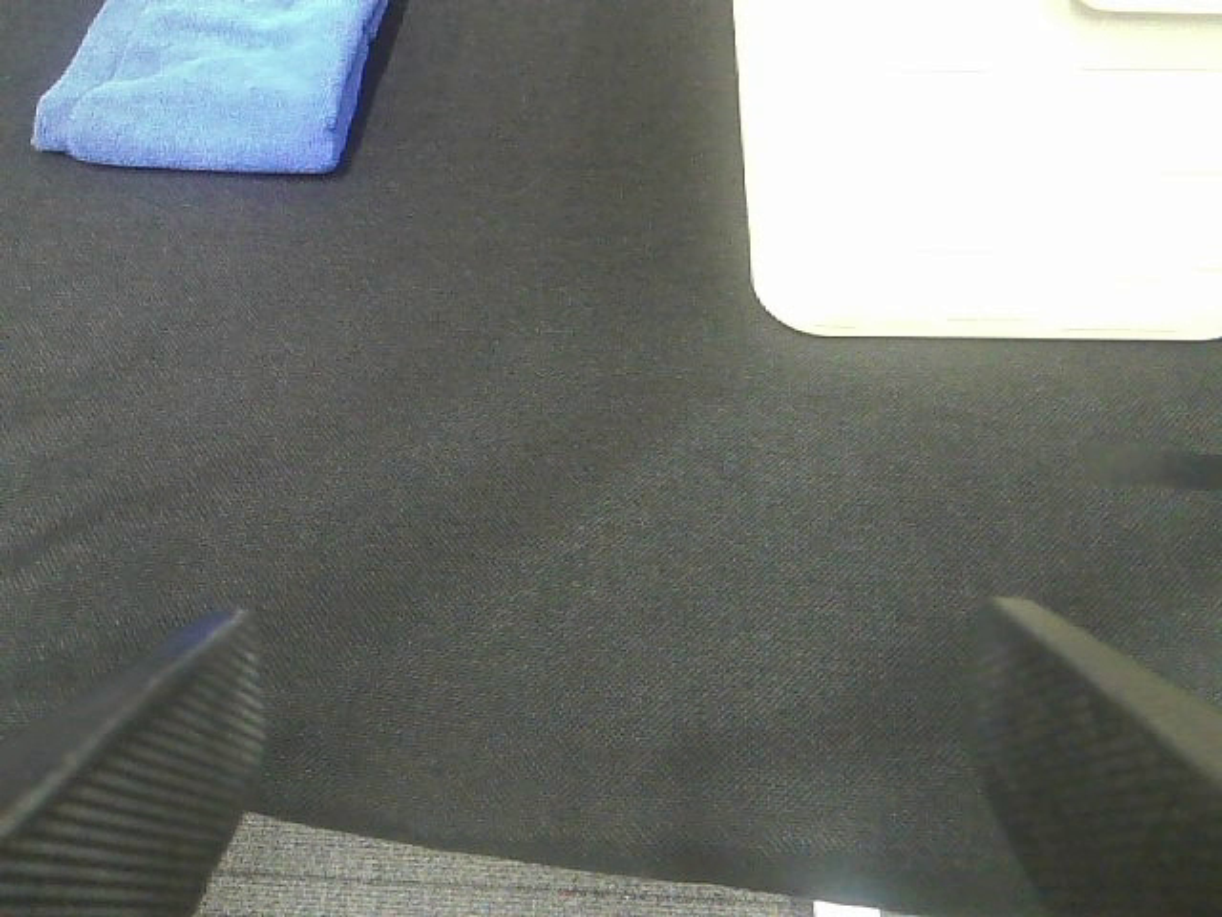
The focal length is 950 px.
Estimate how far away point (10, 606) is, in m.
0.36
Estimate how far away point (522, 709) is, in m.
0.33
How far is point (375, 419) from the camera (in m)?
0.40
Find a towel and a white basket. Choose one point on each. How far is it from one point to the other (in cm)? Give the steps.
Towel: at (212, 86), depth ≈ 50.4 cm
White basket: at (955, 191), depth ≈ 43.9 cm
Difference in the image plane ≈ 37.2 cm
Depth difference = 50.4 − 43.9 = 6.5 cm
Straight-line distance = √(difference in the image plane² + depth difference²) = √(37.2² + 6.5²) = 37.8 cm
